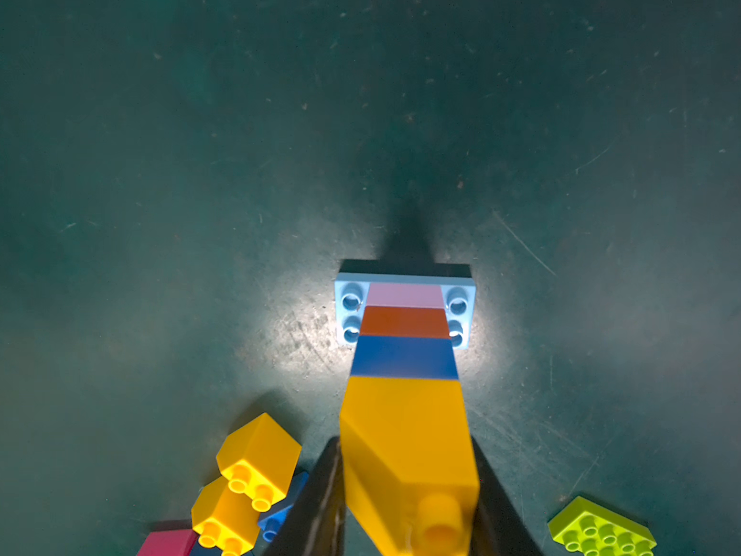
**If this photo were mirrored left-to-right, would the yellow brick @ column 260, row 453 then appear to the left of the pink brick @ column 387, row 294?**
no

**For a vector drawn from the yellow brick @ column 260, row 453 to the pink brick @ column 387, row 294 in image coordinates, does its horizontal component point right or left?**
right

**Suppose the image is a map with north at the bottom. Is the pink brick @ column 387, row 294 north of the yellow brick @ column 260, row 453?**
no

